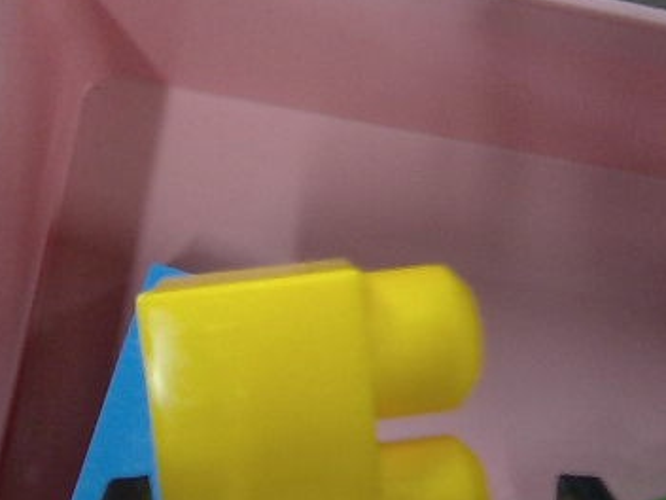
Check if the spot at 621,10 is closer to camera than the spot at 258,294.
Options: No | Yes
No
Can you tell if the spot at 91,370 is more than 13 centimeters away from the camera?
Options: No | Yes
Yes
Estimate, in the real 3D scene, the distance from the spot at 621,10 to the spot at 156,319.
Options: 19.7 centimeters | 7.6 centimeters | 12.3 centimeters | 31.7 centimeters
12.3 centimeters
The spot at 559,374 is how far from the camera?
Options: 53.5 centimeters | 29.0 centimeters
29.0 centimeters
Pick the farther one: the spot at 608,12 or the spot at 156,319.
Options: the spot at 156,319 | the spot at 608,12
the spot at 608,12
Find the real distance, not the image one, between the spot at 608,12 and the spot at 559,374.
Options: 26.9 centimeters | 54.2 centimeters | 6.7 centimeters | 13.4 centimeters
13.4 centimeters
